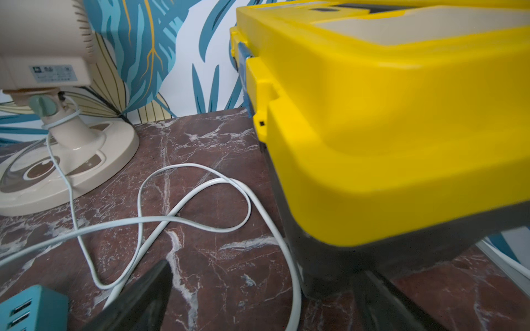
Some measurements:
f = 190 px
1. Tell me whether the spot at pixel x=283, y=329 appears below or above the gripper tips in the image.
below
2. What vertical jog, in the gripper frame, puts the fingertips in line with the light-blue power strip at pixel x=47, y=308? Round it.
down by 0.08 m
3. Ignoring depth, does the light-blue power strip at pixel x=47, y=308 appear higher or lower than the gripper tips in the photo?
lower
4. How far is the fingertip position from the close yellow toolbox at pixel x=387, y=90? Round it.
0.09 m
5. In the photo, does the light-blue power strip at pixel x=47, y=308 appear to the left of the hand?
yes
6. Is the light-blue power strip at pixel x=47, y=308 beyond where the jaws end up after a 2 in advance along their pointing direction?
no
